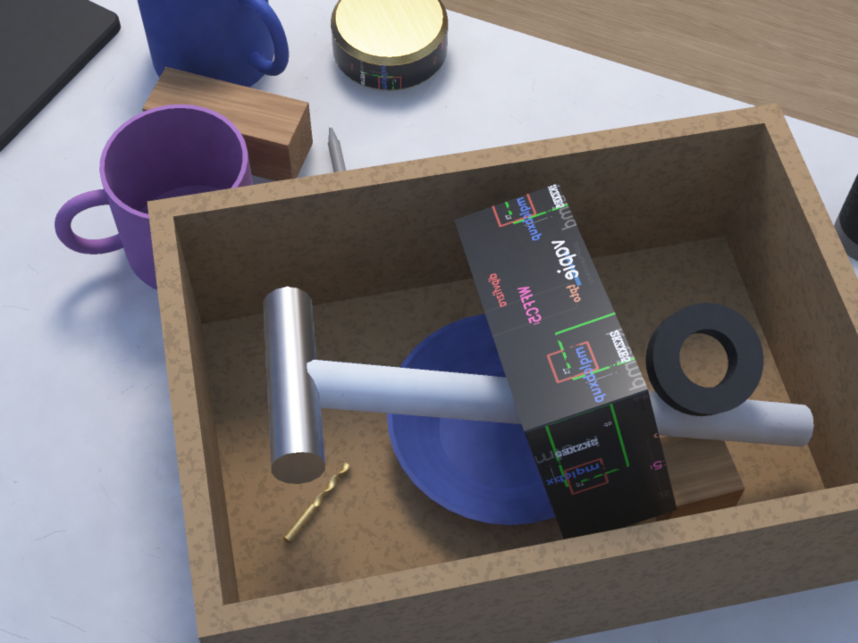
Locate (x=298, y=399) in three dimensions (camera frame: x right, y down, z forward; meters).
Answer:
(-0.065, 0.039, 0.651)

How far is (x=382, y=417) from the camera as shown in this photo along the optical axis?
0.81m

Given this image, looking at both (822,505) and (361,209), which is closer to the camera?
(822,505)

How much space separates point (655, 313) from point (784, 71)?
1216 mm

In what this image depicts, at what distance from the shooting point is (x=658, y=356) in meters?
0.71

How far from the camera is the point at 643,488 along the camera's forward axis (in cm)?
67.9

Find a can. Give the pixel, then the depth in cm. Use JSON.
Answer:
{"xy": [389, 41], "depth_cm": 92.7}

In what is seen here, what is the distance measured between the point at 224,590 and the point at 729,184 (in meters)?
0.41

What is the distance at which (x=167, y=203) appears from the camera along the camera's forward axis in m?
0.74

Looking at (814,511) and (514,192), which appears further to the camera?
(514,192)

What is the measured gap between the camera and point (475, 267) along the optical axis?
2.340 feet

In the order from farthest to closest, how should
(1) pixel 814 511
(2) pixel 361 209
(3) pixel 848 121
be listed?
(3) pixel 848 121 > (2) pixel 361 209 > (1) pixel 814 511

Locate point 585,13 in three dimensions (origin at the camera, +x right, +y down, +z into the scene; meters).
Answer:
(0.240, -0.472, 2.000)

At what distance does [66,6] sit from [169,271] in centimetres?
35.1

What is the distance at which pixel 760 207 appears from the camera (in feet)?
2.66

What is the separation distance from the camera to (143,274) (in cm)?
84.9

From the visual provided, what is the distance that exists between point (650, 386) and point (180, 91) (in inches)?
14.66

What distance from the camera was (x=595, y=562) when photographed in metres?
0.64
